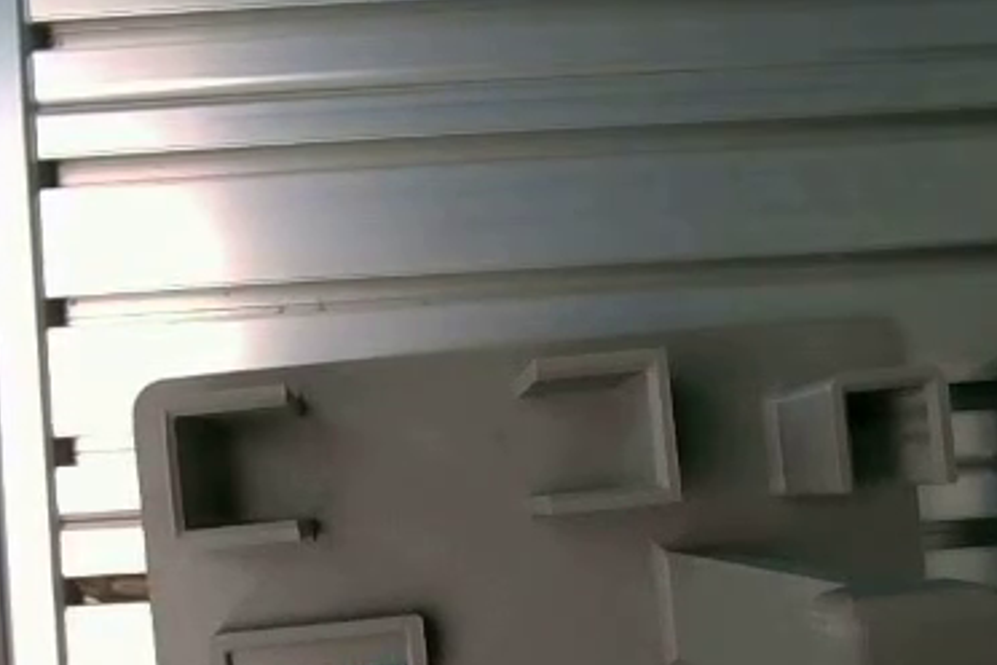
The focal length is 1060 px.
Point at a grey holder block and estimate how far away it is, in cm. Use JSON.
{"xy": [880, 427], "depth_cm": 28.4}
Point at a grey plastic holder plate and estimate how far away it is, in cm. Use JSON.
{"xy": [414, 467], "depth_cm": 29.6}
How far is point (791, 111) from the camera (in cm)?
30.6
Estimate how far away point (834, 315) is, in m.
0.305
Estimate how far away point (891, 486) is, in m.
0.298
